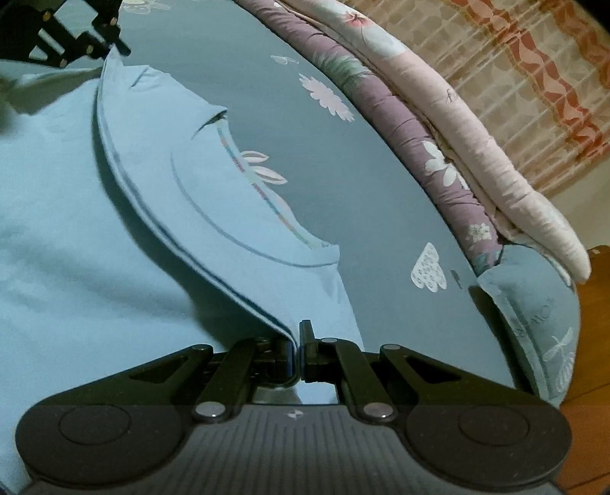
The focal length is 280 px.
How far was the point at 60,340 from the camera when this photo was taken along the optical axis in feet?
0.338

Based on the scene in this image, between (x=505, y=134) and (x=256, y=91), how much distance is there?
2043 millimetres

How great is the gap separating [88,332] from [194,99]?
10.10 inches

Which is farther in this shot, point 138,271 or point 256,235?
point 256,235

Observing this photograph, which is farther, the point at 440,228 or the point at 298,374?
the point at 440,228

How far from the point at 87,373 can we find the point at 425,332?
0.327 m

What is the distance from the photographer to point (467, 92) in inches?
59.40

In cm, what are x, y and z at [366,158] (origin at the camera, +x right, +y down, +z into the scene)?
(12.1, -17.8, 45.9)

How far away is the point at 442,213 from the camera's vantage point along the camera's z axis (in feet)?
1.902

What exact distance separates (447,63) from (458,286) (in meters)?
2.013

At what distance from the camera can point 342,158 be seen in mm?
396

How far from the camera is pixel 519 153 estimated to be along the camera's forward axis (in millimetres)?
1469

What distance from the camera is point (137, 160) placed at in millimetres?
173

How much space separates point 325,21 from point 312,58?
137 mm

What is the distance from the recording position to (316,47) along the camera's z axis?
60.1cm

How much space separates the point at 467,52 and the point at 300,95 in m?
1.977

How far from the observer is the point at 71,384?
97mm

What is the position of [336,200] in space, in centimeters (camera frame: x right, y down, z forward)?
(4.7, -7.2, 32.3)

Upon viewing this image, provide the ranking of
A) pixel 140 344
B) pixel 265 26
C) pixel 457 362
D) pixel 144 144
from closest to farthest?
1. pixel 140 344
2. pixel 144 144
3. pixel 457 362
4. pixel 265 26

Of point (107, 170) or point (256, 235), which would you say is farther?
point (256, 235)

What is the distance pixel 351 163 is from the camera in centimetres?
40.5

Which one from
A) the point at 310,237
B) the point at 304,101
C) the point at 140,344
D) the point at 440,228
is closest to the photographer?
the point at 140,344

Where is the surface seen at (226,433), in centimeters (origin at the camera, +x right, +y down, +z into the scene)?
(-1.4, 3.5, 5.0)
